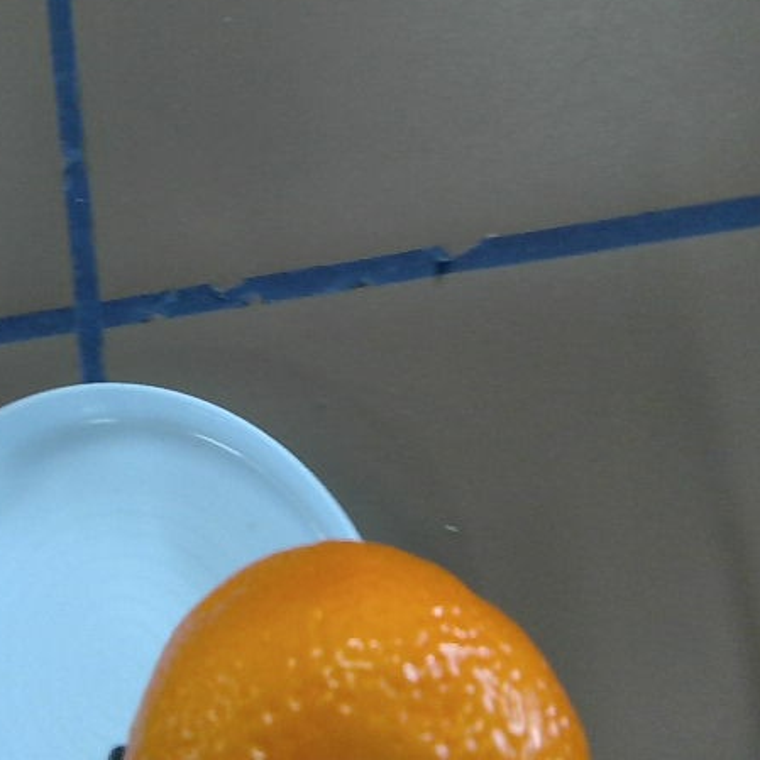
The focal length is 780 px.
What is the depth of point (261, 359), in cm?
26.8
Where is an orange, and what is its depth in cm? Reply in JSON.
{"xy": [359, 657], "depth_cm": 10.0}
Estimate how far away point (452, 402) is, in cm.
25.3
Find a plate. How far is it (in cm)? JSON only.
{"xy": [55, 574], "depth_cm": 27.2}
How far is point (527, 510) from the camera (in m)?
0.244
